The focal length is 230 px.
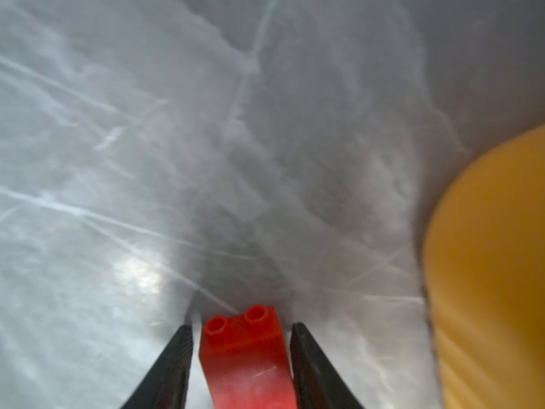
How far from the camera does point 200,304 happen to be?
90 mm

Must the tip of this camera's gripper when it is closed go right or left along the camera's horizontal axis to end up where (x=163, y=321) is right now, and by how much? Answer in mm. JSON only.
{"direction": "left", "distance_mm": 33}

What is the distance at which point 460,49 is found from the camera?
0.286ft

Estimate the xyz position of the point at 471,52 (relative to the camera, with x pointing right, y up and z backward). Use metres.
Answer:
(0.068, 0.049, -0.088)

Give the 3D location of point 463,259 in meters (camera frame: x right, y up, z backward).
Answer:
(0.059, -0.016, -0.079)

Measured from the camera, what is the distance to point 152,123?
2.86 inches

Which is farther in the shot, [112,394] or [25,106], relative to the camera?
[112,394]

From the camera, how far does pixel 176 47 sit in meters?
0.069

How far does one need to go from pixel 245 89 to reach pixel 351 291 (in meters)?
0.086

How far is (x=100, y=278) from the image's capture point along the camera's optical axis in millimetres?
80

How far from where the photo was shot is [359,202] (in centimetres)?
9.3

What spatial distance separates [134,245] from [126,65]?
0.057m

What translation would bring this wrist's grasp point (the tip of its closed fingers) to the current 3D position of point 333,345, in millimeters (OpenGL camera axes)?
(39, -8, -13)

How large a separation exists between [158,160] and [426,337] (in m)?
0.137

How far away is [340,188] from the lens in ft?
0.297

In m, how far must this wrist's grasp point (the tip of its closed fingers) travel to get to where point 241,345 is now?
0.011

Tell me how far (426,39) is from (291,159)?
5.9cm

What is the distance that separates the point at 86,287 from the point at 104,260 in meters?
0.013

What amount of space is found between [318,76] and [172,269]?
0.276 ft

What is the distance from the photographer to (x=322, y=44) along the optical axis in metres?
0.078

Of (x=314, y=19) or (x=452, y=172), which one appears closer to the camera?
(x=314, y=19)

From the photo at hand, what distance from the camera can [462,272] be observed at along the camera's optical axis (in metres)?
0.080

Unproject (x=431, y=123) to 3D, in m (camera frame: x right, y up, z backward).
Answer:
(0.058, 0.028, -0.092)

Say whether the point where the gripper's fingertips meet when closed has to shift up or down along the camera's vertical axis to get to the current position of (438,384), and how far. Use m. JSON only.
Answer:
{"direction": "down", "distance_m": 0.032}

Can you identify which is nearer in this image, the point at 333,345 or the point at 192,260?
the point at 192,260
